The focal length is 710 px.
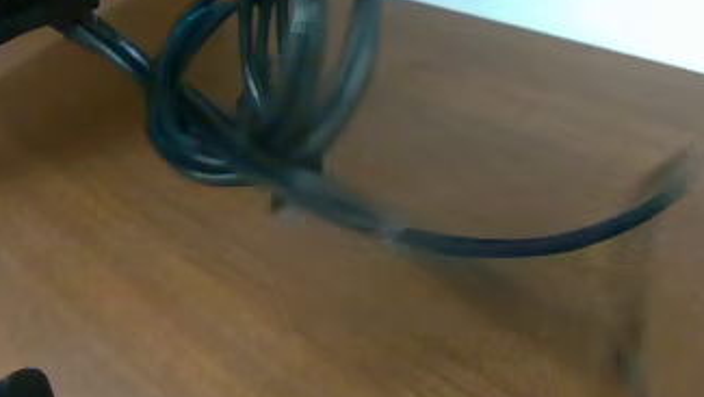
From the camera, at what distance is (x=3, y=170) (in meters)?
0.802

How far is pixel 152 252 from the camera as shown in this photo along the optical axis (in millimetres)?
647

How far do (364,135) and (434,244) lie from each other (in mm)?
169

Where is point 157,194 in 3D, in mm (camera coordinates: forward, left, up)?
(706, 189, 5)

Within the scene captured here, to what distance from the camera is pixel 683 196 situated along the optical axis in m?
0.545

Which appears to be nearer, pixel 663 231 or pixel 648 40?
pixel 663 231

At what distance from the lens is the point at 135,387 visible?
1.792ft

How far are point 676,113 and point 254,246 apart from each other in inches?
15.52

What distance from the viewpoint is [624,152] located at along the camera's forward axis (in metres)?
0.594

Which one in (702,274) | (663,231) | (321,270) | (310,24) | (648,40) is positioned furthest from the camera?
(648,40)

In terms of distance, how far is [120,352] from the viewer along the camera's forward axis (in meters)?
0.573

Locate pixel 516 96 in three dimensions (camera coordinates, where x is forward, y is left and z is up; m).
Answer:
(0.683, -0.164, 0.101)

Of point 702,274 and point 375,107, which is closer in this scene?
point 702,274

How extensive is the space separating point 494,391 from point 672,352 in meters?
0.120

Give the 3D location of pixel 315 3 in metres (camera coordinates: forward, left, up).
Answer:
(0.211, 0.011, 0.059)

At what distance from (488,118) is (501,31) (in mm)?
152

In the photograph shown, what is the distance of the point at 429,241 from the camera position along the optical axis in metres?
0.573

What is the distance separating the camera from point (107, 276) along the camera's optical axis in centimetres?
64.0

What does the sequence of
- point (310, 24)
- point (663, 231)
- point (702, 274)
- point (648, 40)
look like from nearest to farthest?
1. point (310, 24)
2. point (702, 274)
3. point (663, 231)
4. point (648, 40)

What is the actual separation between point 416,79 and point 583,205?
0.830ft

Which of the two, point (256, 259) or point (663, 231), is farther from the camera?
point (256, 259)

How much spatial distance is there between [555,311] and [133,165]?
18.27 inches

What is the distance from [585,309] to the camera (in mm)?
496
